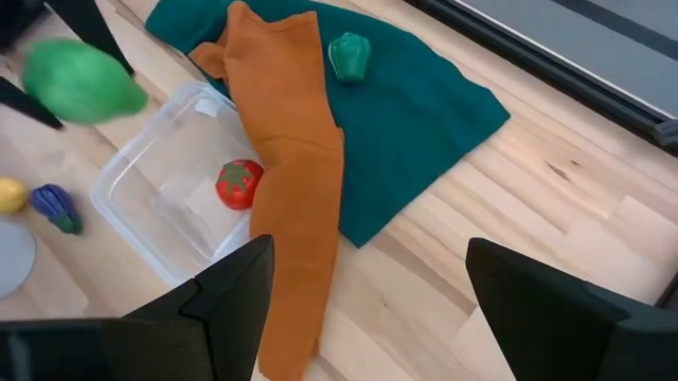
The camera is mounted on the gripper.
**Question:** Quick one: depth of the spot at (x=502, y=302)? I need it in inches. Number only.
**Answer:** 4

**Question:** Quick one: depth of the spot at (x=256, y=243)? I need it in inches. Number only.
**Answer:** 4

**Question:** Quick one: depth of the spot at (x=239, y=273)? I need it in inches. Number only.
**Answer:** 3

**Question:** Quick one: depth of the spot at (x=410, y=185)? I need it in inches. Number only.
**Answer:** 15

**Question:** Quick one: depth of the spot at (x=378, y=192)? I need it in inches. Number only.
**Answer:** 15

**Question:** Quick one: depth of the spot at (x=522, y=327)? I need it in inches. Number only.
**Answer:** 3

